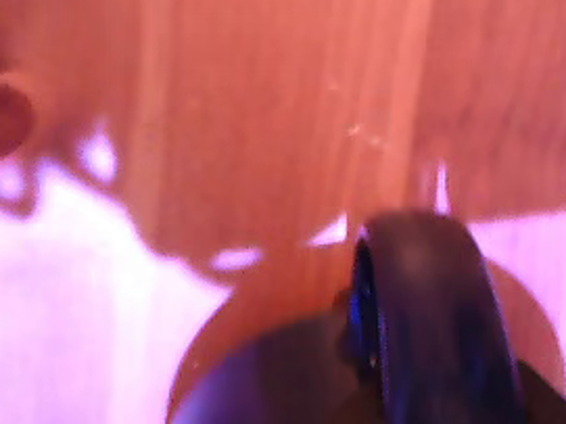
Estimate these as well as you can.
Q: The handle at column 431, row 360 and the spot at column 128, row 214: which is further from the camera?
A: The spot at column 128, row 214
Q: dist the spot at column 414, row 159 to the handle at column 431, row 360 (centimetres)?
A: Roughly 9.6 cm
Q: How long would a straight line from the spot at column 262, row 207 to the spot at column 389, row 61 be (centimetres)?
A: Roughly 3.9 cm
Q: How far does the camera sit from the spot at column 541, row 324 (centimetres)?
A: Roughly 20.9 cm
